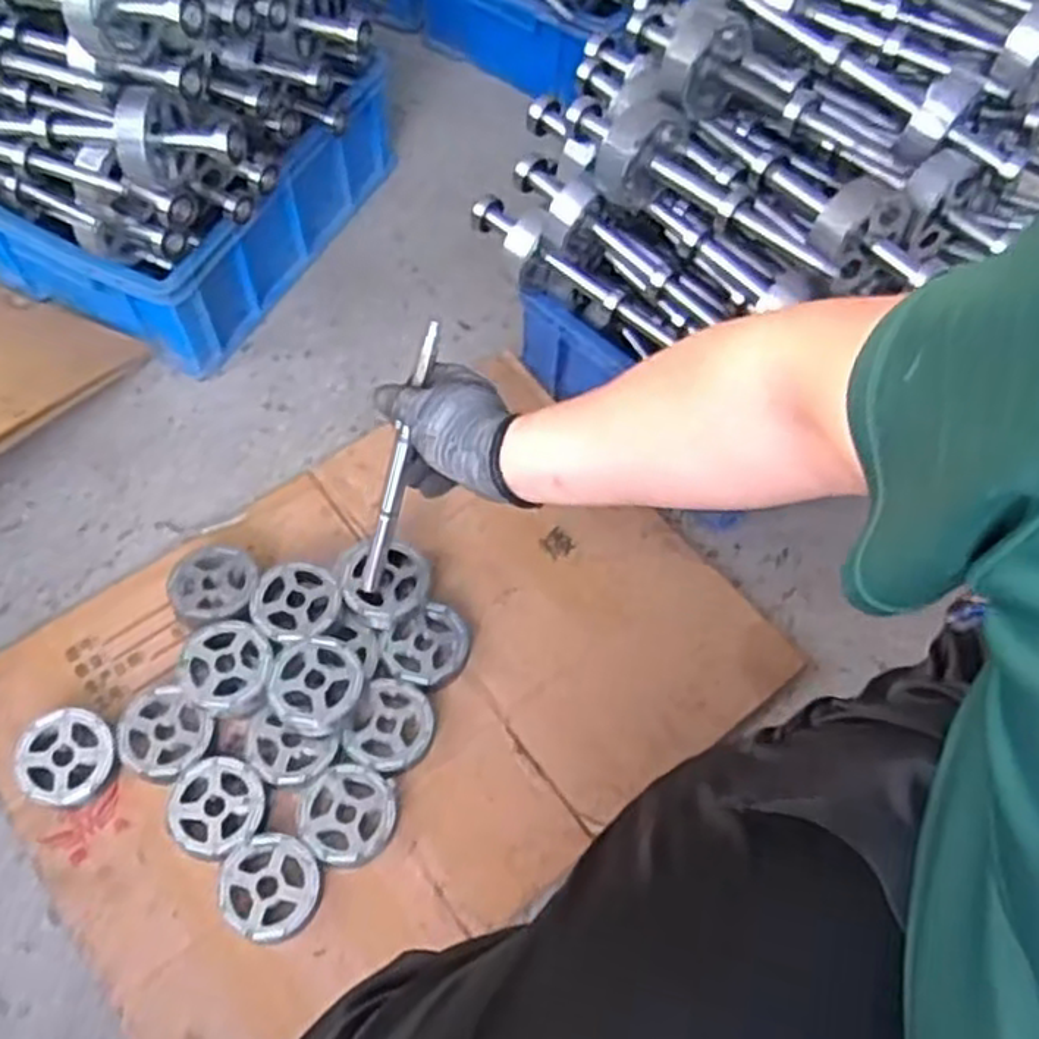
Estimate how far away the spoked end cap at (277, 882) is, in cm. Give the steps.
Opposite edges: (268, 832), (268, 944)
Actual span ≈ 8.8 cm
Apparent span = 944 - 832 = 112 px
Focal length ≈ 950 px
Depth = focal length * actual span / apparent span = 950 * 8.8 / 112 = 74.6 cm
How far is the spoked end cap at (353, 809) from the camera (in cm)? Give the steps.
Opposite edges: (346, 762), (346, 868)
Actual span ≈ 8.7 cm
Apparent span = 868 - 762 = 106 px
Depth = focal length * actual span / apparent span = 950 * 8.7 / 106 = 78.0 cm
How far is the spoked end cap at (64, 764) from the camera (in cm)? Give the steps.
Opposite edges: (13, 757), (116, 757)
Actual span ≈ 8.5 cm
Apparent span = 116 - 13 = 103 px
Depth = focal length * actual span / apparent span = 950 * 8.5 / 103 = 78.4 cm
